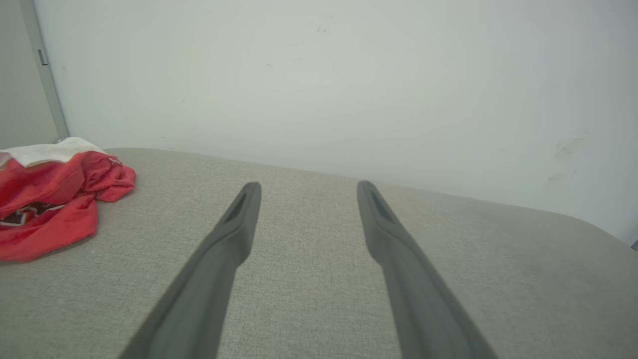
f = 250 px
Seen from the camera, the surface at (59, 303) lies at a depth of 7 inches.
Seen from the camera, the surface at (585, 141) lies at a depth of 25 inches.
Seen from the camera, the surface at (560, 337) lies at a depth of 9 inches.
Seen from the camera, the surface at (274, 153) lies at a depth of 26 inches.
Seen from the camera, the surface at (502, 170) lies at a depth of 27 inches.
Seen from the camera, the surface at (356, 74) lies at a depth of 22 inches.
